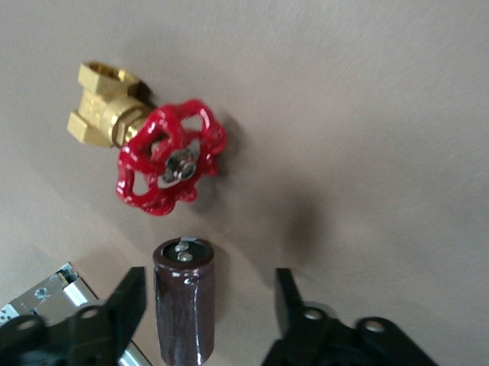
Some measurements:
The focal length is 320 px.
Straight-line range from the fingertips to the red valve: 8.2 cm.
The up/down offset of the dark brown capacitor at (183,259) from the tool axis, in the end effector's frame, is 2.3 cm up.
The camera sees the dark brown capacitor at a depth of 14.8 cm.
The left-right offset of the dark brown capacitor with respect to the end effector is 1.1 cm left.
